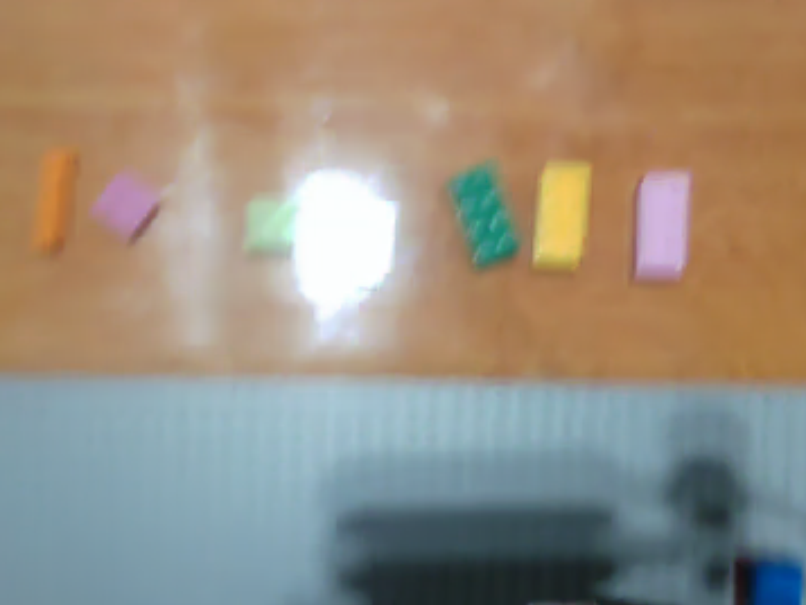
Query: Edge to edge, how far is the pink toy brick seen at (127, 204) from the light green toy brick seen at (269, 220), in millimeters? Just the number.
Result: 30
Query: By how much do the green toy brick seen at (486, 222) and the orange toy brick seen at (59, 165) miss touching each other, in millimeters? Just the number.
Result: 128
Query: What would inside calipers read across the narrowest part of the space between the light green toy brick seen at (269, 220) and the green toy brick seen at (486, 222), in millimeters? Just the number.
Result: 53
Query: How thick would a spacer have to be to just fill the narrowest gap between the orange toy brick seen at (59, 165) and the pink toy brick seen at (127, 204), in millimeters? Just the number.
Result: 11
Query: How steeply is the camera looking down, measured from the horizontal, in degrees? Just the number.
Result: 84
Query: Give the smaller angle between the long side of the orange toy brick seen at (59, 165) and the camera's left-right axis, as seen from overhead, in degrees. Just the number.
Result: 85
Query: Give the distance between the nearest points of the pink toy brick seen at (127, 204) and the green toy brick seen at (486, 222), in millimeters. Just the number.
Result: 100
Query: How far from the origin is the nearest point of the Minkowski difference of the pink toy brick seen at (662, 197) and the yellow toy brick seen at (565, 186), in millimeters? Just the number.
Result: 15
